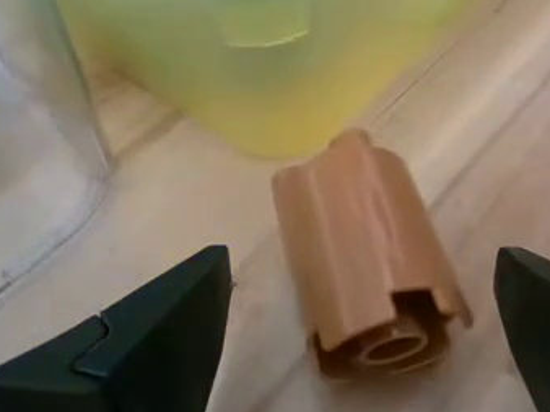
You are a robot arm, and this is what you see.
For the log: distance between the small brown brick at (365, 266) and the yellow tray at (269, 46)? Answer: 56 mm
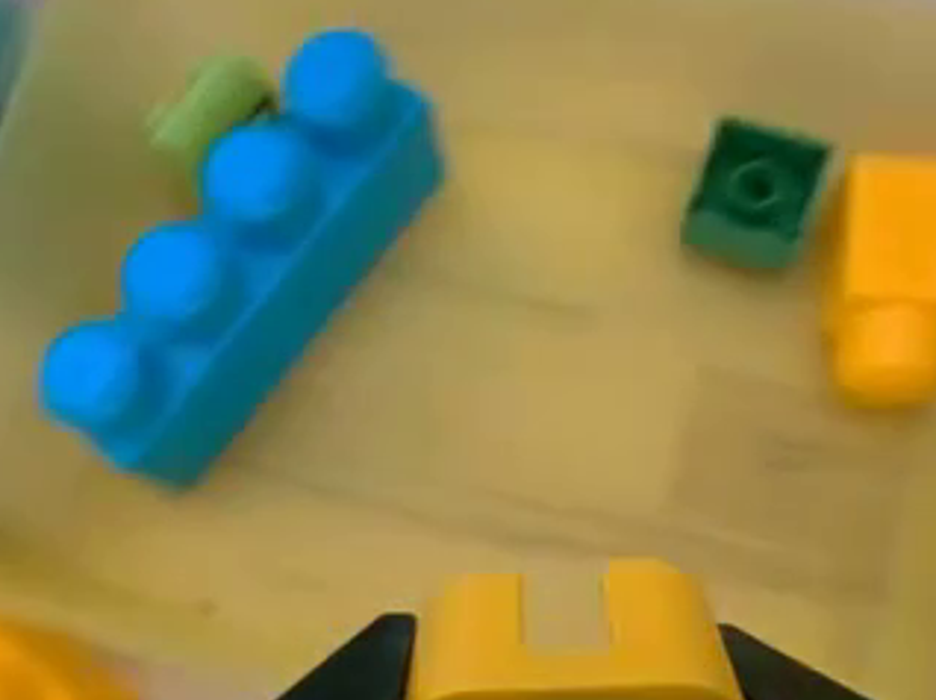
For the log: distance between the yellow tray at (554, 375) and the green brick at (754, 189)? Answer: 74 mm
